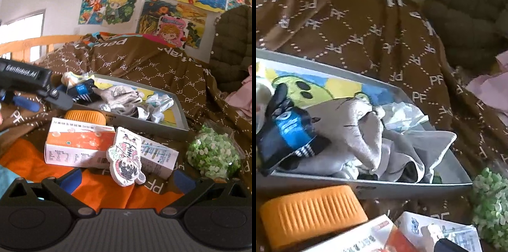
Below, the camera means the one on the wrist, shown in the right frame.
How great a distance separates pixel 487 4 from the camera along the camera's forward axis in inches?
32.23

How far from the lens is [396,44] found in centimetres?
65.3

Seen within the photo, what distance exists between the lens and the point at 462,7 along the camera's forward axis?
860mm

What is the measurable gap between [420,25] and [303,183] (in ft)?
2.043

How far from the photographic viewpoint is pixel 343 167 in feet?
0.886

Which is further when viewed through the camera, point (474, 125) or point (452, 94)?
point (452, 94)

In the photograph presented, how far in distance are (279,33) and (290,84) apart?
0.125m

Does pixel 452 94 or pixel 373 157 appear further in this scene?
pixel 452 94

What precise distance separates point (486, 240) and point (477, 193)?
72 millimetres

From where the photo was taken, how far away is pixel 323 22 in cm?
55.7

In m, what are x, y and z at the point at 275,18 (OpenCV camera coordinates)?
(-0.186, -0.204, 0.473)

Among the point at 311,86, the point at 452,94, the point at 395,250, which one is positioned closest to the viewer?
the point at 395,250

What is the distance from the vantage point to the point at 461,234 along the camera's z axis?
31.4 centimetres

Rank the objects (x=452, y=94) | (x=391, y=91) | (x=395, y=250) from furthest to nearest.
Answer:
(x=452, y=94) > (x=391, y=91) > (x=395, y=250)

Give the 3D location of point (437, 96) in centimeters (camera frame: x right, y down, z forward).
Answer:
(11.9, -6.6, 60.2)

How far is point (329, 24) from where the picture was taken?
0.565m

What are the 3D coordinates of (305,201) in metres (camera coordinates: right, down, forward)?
(-0.062, 0.061, 0.222)

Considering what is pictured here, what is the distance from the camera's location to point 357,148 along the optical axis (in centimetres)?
26.0

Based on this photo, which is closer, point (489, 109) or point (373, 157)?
point (373, 157)

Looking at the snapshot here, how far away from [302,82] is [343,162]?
21.7cm

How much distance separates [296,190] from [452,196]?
0.230 metres

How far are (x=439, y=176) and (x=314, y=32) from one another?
358 millimetres

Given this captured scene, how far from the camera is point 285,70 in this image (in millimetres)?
432
